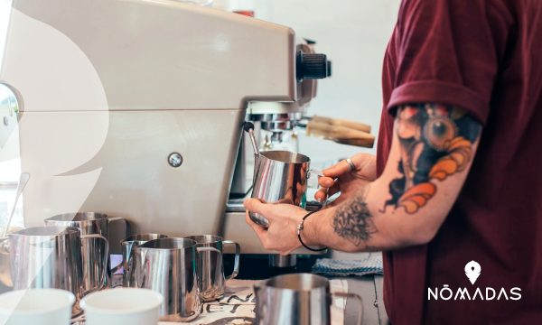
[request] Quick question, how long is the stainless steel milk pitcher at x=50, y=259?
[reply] Somewhere around 0.14 m.
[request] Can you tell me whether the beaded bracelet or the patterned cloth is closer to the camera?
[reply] The beaded bracelet, by the look of it.
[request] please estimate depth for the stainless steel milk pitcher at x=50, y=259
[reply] 1.40 m or so.
